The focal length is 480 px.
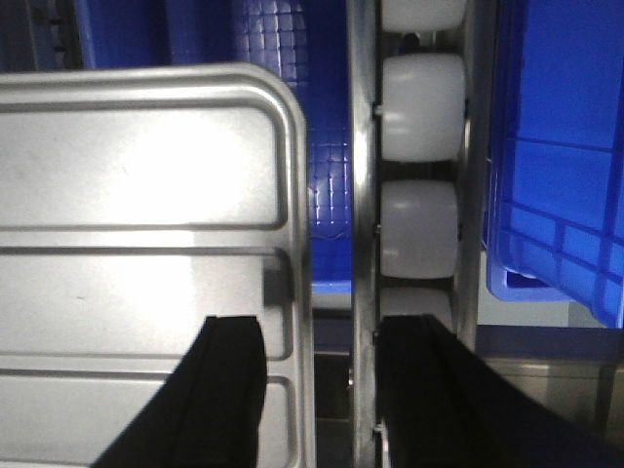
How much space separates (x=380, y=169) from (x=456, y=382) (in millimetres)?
74

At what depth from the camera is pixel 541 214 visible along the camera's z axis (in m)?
0.440

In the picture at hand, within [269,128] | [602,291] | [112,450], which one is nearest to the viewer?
[112,450]

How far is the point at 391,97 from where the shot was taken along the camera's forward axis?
0.132 m

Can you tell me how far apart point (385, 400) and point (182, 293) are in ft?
0.229

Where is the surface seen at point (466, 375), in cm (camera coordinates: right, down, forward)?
(2.7, 2.7, 8.4)

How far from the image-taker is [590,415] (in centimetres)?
18.2

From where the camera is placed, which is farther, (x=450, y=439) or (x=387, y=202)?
(x=387, y=202)

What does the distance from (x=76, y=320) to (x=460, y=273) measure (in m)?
0.118

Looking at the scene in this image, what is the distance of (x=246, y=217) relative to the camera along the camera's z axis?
13.0cm

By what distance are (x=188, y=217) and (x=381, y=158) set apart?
0.058 meters

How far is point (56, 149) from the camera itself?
130 mm

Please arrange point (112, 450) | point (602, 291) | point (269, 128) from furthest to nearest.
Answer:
point (602, 291) → point (269, 128) → point (112, 450)

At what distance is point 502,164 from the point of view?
49.5cm

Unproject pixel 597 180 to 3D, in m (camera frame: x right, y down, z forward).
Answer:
(0.216, -0.028, 0.367)

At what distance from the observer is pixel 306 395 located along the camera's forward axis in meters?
0.144

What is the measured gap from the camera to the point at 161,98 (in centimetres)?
12.1

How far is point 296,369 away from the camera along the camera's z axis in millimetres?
142

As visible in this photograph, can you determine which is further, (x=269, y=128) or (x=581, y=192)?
(x=581, y=192)

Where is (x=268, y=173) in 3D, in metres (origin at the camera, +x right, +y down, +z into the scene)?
(-0.011, -0.012, 0.126)

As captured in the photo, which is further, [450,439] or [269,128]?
[269,128]

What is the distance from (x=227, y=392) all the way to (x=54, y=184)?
0.084 m

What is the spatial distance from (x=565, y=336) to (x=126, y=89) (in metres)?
0.186
